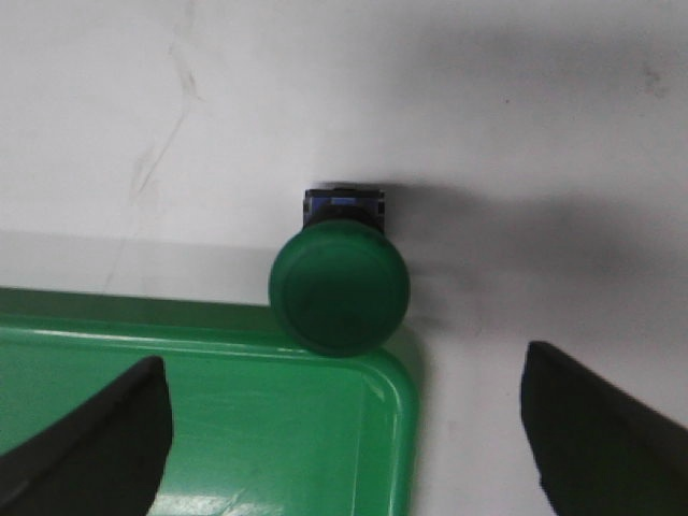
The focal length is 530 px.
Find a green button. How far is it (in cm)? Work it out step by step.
Location: (338, 276)
Edges: (270, 287), (409, 287)
Span in pixels = 409 - 270 = 139 px
Physical span: about 3.8 cm
Distance from the camera = focal length * physical span / span in pixels = 530 * 3.8 / 139 = 14.5 cm
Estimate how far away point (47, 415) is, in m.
0.237
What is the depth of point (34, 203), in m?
0.217
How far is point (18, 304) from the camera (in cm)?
20.9
